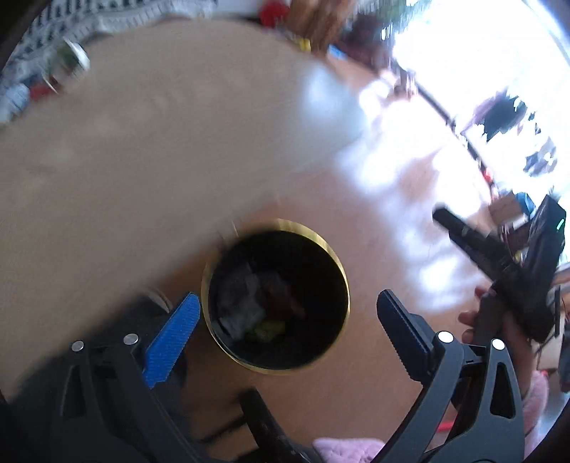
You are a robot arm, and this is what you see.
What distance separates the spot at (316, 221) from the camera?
roughly 78.9cm
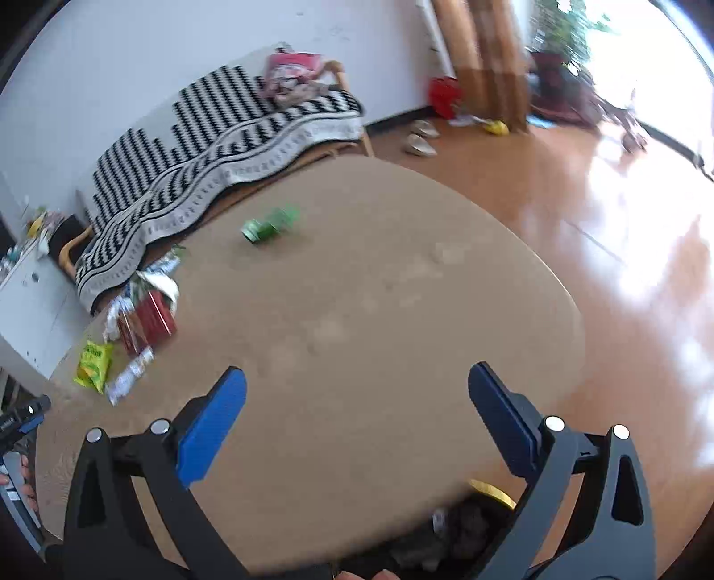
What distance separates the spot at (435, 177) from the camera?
roughly 123.2cm
